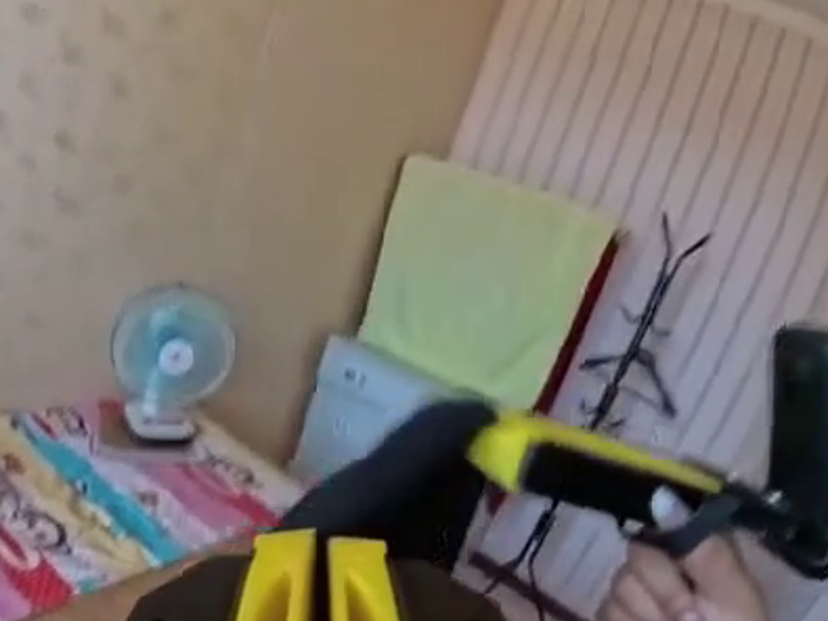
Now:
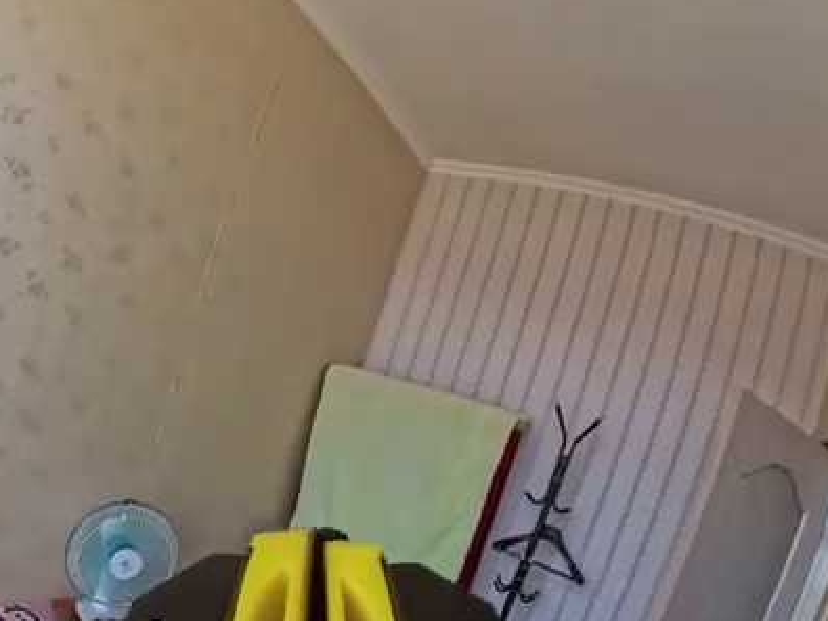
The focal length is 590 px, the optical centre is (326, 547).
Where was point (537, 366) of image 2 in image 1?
[641, 171]
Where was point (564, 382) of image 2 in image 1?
[671, 192]
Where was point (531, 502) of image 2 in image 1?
[626, 320]
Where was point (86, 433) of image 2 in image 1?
[133, 215]
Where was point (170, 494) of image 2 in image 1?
[228, 281]
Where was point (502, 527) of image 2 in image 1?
[591, 345]
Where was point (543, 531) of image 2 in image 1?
[637, 354]
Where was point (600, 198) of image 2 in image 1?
[717, 3]
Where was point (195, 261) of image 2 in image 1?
[256, 27]
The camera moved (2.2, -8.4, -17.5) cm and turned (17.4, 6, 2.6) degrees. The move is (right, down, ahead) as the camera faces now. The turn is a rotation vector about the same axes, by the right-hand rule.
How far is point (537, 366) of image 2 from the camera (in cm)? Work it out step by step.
Same point in image 1: (641, 171)
Lens distortion: too large to triangulate
Estimated depth ≈ 288.5 cm
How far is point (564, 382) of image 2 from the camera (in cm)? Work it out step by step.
Same point in image 1: (671, 192)
Lens distortion: too large to triangulate
Estimated depth ≈ 282.9 cm
